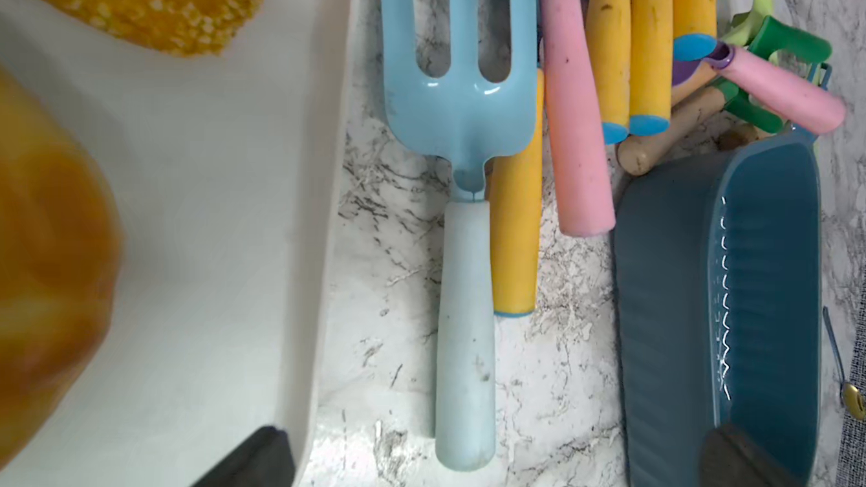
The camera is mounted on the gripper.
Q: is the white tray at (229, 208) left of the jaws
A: yes
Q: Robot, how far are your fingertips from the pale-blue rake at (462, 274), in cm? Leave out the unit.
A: 7.9
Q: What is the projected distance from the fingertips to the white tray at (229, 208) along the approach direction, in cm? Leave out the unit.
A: 5.5
